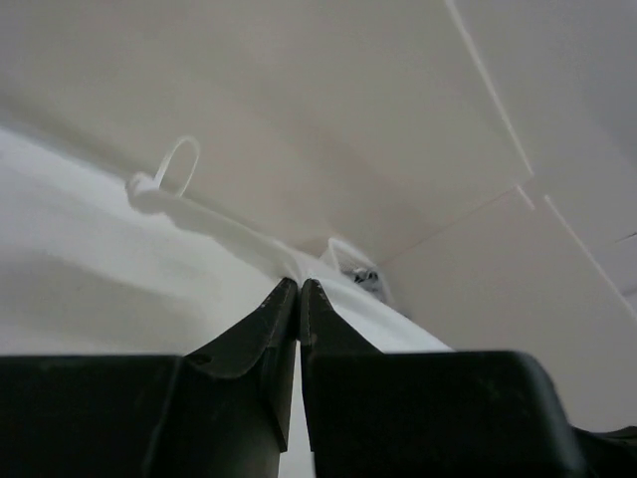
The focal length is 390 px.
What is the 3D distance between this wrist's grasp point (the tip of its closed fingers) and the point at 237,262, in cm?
63.2

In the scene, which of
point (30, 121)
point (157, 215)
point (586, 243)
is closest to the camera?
point (30, 121)

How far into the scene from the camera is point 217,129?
62.1 cm

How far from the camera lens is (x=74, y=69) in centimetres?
50.4

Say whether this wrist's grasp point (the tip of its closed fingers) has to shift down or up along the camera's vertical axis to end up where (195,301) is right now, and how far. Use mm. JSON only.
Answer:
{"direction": "down", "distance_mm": 75}

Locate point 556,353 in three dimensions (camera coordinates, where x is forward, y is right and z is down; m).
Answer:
(0.753, 0.482, 0.213)

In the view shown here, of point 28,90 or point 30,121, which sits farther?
point 30,121

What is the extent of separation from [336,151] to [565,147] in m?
0.54

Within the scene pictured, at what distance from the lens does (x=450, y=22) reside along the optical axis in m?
0.55

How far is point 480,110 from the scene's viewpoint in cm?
69.2

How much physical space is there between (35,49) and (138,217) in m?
0.26

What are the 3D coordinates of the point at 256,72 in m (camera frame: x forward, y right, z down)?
(0.552, -0.078, -0.246)

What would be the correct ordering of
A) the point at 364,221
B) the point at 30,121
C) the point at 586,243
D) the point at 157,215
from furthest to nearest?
the point at 586,243
the point at 364,221
the point at 157,215
the point at 30,121

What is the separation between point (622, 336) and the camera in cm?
70.2

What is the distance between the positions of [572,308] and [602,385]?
14.6 centimetres

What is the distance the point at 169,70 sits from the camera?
52.7cm

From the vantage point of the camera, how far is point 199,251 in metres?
0.70

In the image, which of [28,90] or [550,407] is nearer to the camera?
[550,407]

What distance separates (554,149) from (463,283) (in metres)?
0.36

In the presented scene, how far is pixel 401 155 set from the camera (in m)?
0.75

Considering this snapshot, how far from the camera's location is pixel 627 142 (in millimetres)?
886

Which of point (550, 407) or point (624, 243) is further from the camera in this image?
point (624, 243)

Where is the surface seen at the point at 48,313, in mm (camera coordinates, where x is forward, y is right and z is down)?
(438, -300, 78)

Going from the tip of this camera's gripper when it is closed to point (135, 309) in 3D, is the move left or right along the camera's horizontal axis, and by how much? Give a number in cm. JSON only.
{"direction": "left", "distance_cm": 23.6}

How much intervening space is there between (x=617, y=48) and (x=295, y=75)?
22.47 inches

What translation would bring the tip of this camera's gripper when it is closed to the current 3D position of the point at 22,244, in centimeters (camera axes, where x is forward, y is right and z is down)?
(30.6, -33.8, -1.7)

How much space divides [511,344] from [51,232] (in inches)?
33.43
